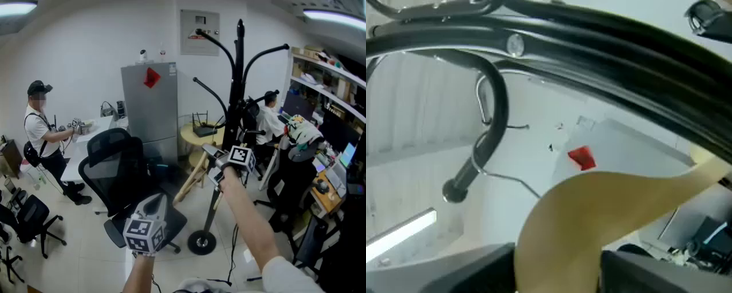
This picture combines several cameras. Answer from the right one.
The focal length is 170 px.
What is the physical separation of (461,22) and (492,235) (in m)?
2.743

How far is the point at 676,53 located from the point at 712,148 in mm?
62

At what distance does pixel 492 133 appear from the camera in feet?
0.426

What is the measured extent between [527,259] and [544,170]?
1757 mm

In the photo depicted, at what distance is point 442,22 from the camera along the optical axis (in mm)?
108

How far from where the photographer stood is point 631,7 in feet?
3.926

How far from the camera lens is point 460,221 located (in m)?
2.646

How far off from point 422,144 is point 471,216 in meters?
1.375

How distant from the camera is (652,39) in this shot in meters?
0.073

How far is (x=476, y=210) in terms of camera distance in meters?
2.398

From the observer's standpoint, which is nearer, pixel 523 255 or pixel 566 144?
pixel 523 255

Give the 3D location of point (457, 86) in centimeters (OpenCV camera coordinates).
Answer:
(-100.6, -66.3, 178.5)

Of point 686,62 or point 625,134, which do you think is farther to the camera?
point 625,134

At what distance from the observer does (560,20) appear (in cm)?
8.7

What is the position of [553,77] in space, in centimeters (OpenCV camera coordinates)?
(0.3, -4.8, 11.7)

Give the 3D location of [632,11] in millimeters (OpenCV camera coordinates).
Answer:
(684, -1159, 1198)

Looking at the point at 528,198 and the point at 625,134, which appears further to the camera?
the point at 528,198

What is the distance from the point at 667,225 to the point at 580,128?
0.874 m

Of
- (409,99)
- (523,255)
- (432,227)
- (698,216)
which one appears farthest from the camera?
(432,227)

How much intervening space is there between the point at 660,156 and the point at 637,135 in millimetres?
231

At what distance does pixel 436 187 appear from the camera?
6.639 feet

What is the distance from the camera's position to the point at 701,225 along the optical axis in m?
0.823

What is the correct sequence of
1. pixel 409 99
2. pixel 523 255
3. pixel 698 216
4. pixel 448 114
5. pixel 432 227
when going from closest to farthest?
pixel 523 255 < pixel 698 216 < pixel 409 99 < pixel 448 114 < pixel 432 227
